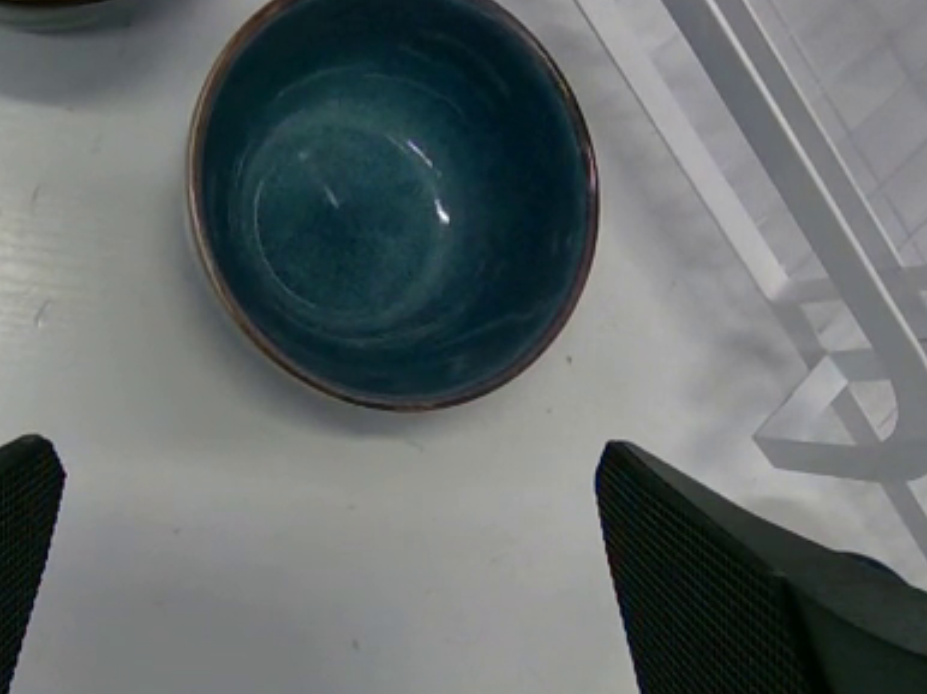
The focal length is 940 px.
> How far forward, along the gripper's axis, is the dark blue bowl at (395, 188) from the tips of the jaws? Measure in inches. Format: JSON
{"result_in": 7.5}
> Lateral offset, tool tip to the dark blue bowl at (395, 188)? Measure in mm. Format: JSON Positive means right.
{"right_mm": 16}
